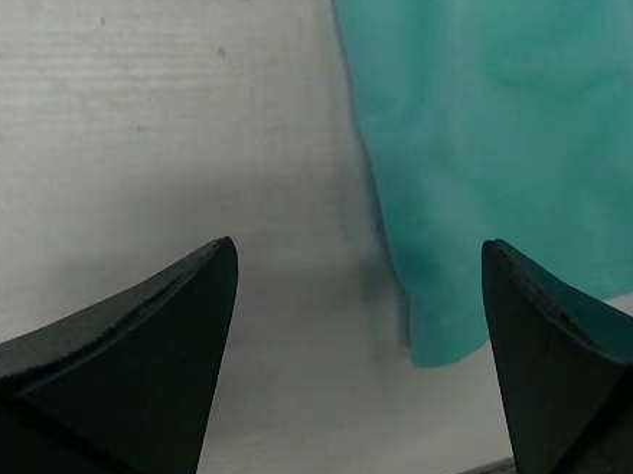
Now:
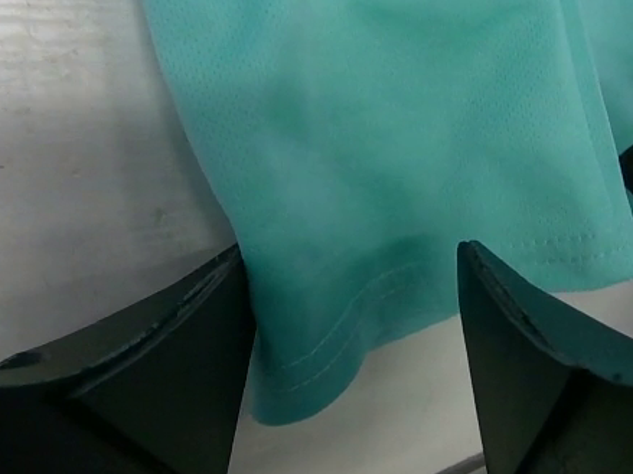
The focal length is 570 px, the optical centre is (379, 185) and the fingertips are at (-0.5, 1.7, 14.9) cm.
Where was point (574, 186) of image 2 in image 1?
out of view
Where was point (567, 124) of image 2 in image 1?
out of view
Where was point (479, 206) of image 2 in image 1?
[586, 221]
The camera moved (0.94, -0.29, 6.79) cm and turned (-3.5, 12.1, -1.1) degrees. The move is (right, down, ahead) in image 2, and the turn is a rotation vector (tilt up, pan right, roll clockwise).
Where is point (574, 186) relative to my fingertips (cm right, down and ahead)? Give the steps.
In image 1: out of view, so can't triangulate
Depth ≈ 16.8 cm
Right of the camera = (x − centre x) × depth ÷ focal length = (574 − 379) × 16.8 ÷ 570 = 5.7 cm
Down from the camera = (y − centre y) × depth ÷ focal length = (186 − 185) × 16.8 ÷ 570 = 0.0 cm
From the fingertips = (right, down, depth) − fingertips = (5.7, 0.0, 16.8) − (-0.5, 1.7, 14.9) = (6.2, -1.7, 1.9) cm
Would closing now pinch that exact spot? no
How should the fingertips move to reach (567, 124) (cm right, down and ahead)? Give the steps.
In image 1: out of view, so can't triangulate
Depth ≈ 16.6 cm
Right of the camera = (x − centre x) × depth ÷ focal length = (567 − 379) × 16.6 ÷ 570 = 5.5 cm
Down from the camera = (y − centre y) × depth ÷ focal length = (124 − 185) × 16.6 ÷ 570 = -1.8 cm
From the fingertips = (right, down, depth) − fingertips = (5.5, -1.8, 16.6) − (-0.5, 1.7, 14.9) = (6.0, -3.5, 1.7) cm
Would closing now pinch that exact spot? no
